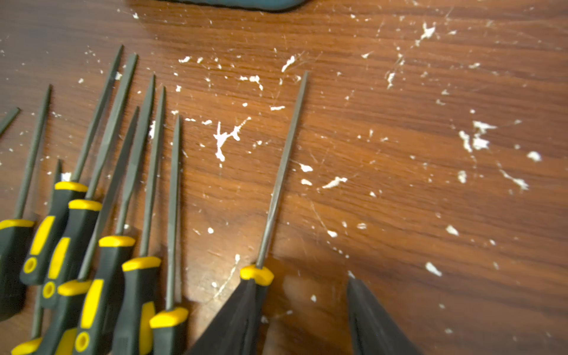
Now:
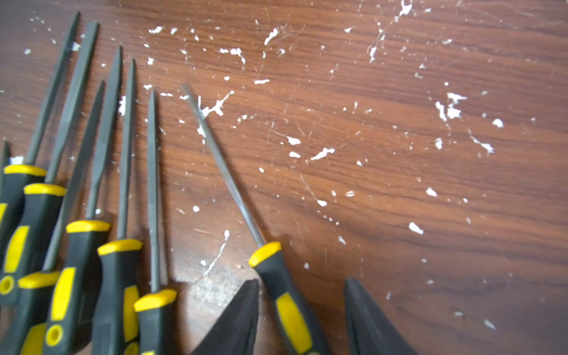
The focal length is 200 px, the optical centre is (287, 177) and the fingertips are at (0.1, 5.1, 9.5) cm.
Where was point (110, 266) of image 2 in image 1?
[131, 282]
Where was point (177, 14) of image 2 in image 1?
[203, 44]
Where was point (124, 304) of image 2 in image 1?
[141, 320]
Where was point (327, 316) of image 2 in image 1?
[333, 354]
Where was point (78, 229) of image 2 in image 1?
[108, 244]
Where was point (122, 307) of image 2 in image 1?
[140, 323]
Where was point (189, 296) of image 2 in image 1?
[200, 317]
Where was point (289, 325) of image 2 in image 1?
out of view
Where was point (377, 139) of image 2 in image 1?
[393, 169]
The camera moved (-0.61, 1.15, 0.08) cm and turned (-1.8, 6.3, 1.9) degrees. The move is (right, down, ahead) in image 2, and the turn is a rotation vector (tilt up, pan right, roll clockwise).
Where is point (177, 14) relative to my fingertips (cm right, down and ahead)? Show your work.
Same point in image 1: (203, 44)
Lens distortion: small
With the camera's turn undone = (203, 44) rotated by (1.8, -6.3, -1.9) degrees = (169, 30)
Parallax in y = 30 - 14 = 16 px
Pixels from centre = 30 - 177 = -147 px
Depth = (focal length * move down - pixels from centre * move ahead) / parallax = (200 * 1.15 - (-147) * 0.08) / 16 = (230 - (-11.76)) / 16 = 241.76 / 16 = 15.1 cm
Right of the camera: about -8.4 cm
Down from the camera: about -11.6 cm
From the fingertips = (right, down, depth) - fingertips = (-8.4, -11.6, 15.1) - (0.1, 5.1, 9.5) = (-8.5, -16.7, 5.6) cm
Between the fingers? no
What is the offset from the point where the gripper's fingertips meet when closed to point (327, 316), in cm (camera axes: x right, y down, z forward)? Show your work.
Same point in image 1: (333, 354)
Lens distortion: small
With the camera's turn undone = (333, 354) rotated by (1.8, -6.3, -1.9) degrees = (315, 339)
Parallax in y = 339 - 316 = 23 px
Pixels from centre = 339 - 177 = 162 px
Depth = (focal length * move down - pixels from centre * move ahead) / parallax = (200 * 1.15 - 162 * 0.08) / 23 = (230 - 12.96) / 23 = 217.04 / 23 = 9.4 cm
Right of the camera: about 1.9 cm
Down from the camera: about 6.1 cm
From the fingertips = (right, down, depth) - fingertips = (1.9, 6.1, 9.4) - (0.1, 5.1, 9.5) = (1.8, 1.0, -0.1) cm
Between the fingers? yes
